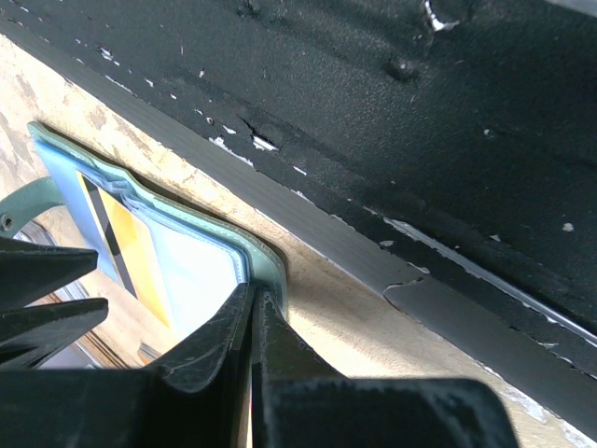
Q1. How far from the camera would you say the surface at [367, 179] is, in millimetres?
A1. 89 millimetres

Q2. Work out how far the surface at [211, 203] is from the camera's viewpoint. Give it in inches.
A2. 5.5 inches

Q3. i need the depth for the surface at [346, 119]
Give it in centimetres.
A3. 8.3 centimetres

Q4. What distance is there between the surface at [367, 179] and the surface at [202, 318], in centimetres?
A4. 12.1 centimetres

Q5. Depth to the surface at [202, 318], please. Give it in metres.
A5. 0.180 metres

